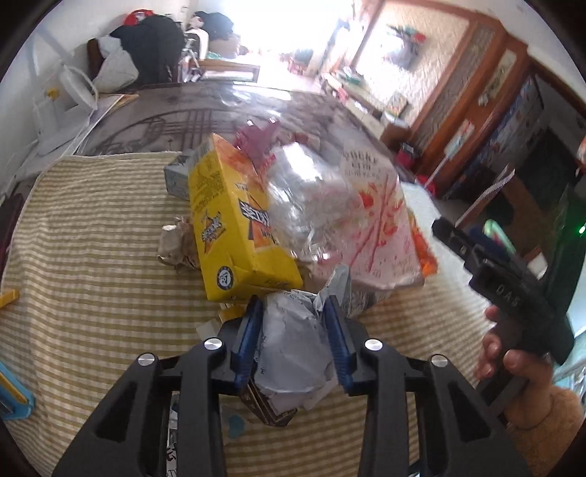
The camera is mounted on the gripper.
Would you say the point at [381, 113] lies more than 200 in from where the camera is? no
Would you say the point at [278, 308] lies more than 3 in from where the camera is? yes
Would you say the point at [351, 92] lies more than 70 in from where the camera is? yes
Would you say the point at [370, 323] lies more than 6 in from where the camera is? yes
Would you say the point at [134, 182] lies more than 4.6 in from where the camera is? yes
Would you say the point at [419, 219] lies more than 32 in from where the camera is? no
